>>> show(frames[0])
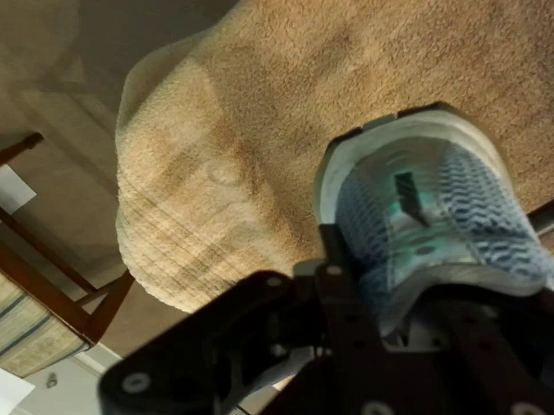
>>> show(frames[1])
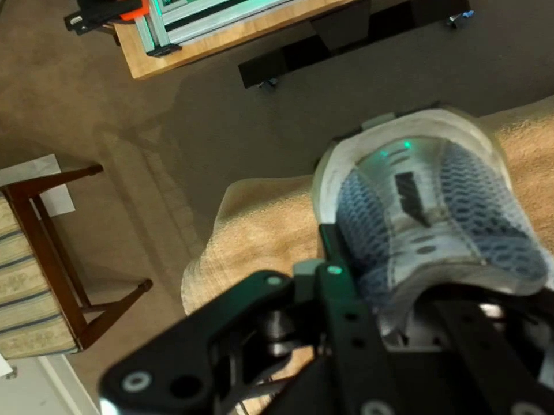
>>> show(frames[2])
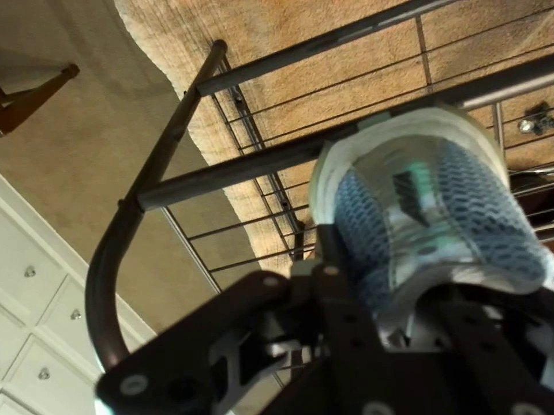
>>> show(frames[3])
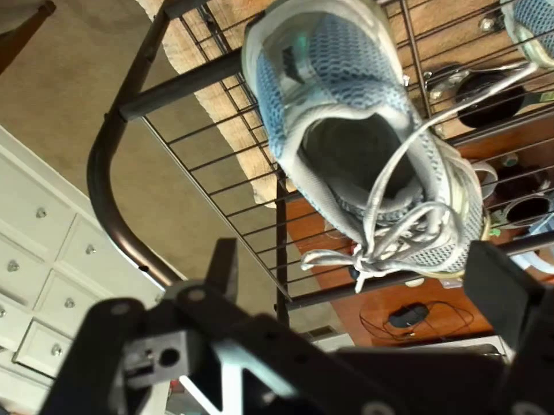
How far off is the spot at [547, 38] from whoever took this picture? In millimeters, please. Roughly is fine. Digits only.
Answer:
393
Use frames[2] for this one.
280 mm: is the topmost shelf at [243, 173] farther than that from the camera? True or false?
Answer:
false
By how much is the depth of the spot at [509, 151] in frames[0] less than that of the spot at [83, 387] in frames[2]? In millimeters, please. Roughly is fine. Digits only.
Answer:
1288
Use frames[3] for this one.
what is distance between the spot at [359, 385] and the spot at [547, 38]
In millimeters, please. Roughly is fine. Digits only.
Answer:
436
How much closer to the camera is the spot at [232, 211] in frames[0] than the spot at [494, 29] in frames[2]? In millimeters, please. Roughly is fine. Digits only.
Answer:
79
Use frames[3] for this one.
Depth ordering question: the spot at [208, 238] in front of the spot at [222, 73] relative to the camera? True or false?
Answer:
false
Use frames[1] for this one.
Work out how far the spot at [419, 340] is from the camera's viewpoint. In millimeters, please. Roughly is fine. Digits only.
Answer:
102
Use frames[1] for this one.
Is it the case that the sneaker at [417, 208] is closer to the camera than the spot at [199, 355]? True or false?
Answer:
false
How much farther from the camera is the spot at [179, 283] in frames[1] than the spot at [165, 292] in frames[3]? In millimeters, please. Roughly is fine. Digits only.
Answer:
1439
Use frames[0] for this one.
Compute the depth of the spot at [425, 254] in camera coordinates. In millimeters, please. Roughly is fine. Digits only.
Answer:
116
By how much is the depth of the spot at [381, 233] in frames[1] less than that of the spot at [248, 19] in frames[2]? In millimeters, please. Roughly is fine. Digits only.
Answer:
347
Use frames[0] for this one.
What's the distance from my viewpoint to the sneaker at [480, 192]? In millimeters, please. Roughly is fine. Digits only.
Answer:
132
